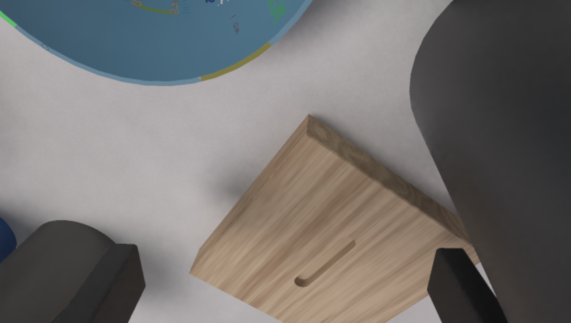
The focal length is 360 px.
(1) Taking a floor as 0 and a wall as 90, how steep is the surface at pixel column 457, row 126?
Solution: 90°.
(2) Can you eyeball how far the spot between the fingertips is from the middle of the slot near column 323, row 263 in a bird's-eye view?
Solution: 2.8 cm.
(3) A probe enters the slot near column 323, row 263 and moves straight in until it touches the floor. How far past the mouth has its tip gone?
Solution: 0.4 cm.
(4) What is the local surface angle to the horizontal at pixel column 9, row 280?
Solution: 89°.
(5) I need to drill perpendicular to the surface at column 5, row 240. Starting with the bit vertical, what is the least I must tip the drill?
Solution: 85°.
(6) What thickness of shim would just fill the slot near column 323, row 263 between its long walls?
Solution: 0.7 cm.
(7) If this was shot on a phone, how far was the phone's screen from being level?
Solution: 32°.
